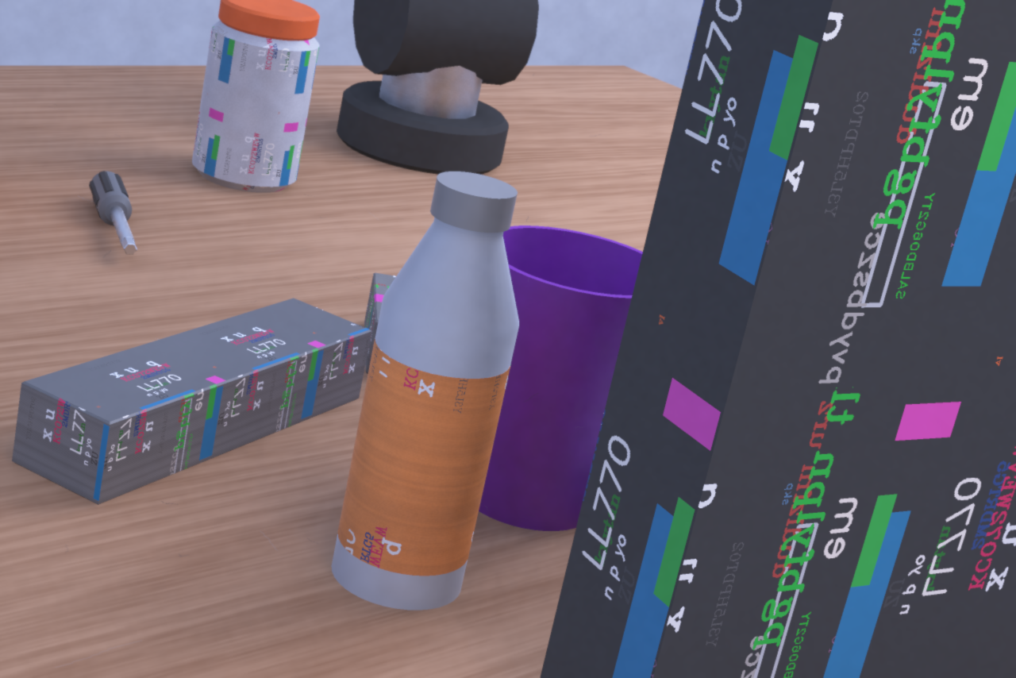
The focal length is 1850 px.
Q1. Is the bottle at (432, 404) nearer to the camera than the jar at (256, 94), or the other way round?
A1. The bottle

Q2. From where this photo was taken, how far away is the cup at (556, 371) in metres?
A2. 0.758 metres

Q3. Out of the surface at (346, 29) and the box at (186, 398), which is closer in?
A3. The box at (186, 398)

Q4. Where along the depth axis is the surface at (375, 500), counting from the camera in metres?
A4. 0.693 metres

